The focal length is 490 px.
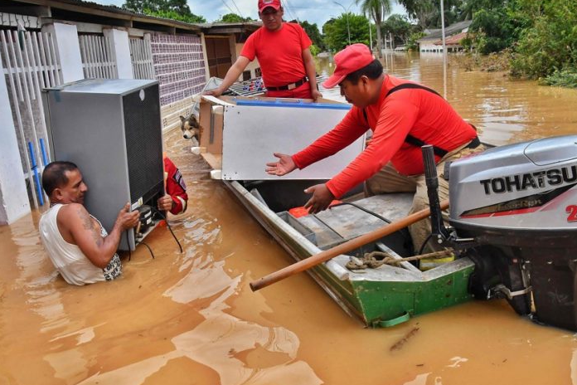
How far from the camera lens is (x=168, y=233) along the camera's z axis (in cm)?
489

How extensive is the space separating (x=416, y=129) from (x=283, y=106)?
5.12 ft

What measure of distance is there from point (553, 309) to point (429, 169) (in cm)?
97

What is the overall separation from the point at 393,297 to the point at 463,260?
474 mm

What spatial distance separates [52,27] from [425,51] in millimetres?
49712

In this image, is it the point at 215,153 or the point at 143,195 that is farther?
the point at 215,153

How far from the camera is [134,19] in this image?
33.0 ft

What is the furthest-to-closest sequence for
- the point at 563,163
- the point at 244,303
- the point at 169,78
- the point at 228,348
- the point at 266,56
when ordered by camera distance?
the point at 169,78 → the point at 266,56 → the point at 244,303 → the point at 228,348 → the point at 563,163

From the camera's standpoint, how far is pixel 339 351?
2.77 m

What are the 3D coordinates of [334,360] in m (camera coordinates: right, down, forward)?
(0.25, 0.92, 2.70)

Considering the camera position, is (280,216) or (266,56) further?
(266,56)

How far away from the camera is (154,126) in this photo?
4.13m

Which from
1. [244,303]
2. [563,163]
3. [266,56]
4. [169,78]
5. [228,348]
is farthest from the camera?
[169,78]

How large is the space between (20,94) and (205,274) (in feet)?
11.7

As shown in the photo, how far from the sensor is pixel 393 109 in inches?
119

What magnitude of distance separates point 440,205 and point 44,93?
286 cm

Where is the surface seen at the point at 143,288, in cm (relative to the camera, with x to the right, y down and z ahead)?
(-109, 72, 371)

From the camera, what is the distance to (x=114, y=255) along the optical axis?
12.5 ft

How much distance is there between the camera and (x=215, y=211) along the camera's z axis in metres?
5.63

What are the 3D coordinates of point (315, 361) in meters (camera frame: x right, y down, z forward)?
(0.15, 0.92, 2.71)

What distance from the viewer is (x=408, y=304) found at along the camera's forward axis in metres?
2.80

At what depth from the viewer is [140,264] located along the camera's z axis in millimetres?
4116

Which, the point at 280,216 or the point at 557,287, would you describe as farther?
the point at 280,216
